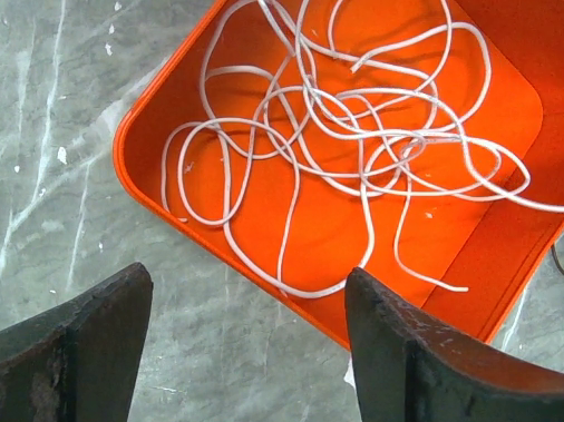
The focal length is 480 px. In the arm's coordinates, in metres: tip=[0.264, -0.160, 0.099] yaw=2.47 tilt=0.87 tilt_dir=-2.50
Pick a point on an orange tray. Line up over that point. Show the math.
Orange tray: at (475, 244)
Going straight down, the gripper lands at: (223, 257)
Offset right in the picture ~ 0.153 m
Offset up in the picture ~ -0.004 m
Picture right, in the arm's axes = (cos(yaw), sin(yaw)) = (cos(2.47), sin(2.47)) = (-0.783, 0.622)
Picture up, in the arm's axes = (-sin(yaw), cos(yaw)) = (-0.622, -0.783)
Move = offset right * picture right + offset up * picture up = 0.153 * (-0.783, 0.622) + (-0.004) * (-0.622, -0.783) = (-0.117, 0.098) m
Target = tip + move = (0.264, -0.160) + (-0.117, 0.098) = (0.147, -0.062) m
Distance to move = sqrt((-0.117)**2 + 0.098**2) = 0.153 m
Already lined up (within 0.02 m)? 0.153 >= 0.02, so no
